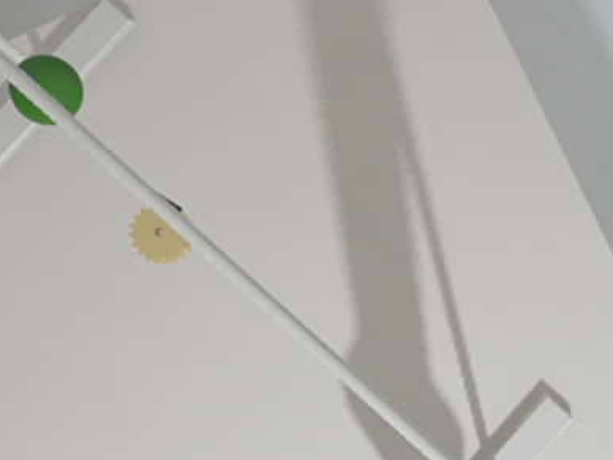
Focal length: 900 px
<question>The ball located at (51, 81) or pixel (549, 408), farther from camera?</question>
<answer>Farther: pixel (549, 408)</answer>
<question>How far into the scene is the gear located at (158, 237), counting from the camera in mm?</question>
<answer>The camera is 576 mm from the gear located at (158, 237).</answer>
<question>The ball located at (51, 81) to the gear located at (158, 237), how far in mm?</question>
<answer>Best guess: 110 mm.</answer>
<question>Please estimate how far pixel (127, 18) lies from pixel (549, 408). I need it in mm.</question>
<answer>I get 464 mm.</answer>
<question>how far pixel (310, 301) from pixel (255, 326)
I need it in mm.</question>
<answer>I'd say 49 mm.</answer>
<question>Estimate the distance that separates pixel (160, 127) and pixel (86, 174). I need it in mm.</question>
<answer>approx 71 mm</answer>
